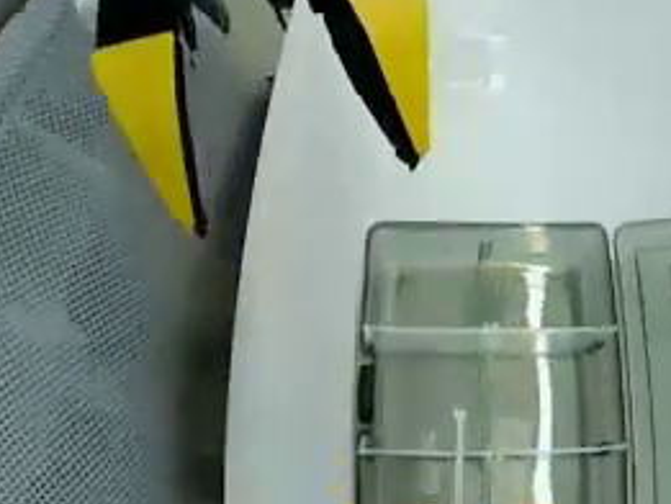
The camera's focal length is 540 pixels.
Give me the range from the camera to the point at (x=75, y=225). 26.7 cm
Give me the range from the camera to the point at (x=605, y=140). 30.6 cm
Give me the range from the camera to the point at (x=286, y=479). 26.2 cm
Give me the range from the camera to the point at (x=489, y=150). 31.7 cm
Give me the range from the camera to the point at (x=633, y=235). 23.7 cm
Give me the range from the camera to the point at (x=286, y=335). 29.3 cm
